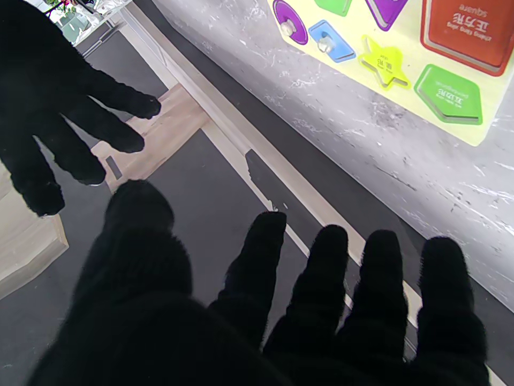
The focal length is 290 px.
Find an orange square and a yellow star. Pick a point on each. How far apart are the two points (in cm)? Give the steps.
Orange square: at (470, 31), depth: about 14.5 cm
Yellow star: at (380, 59), depth: about 21.8 cm
Gap in the image plane: about 2.5 cm
Depth gap = 21.8 - 14.5 = 7.3 cm
Distance = sqrt(gap in the image plane^2 + depth gap^2) = sqrt(2.5^2 + 7.3^2) = 7.7 cm
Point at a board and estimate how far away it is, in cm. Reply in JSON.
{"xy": [430, 51], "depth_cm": 17.5}
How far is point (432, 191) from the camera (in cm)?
33.1
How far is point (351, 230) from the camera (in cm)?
54.0
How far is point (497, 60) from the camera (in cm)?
14.6
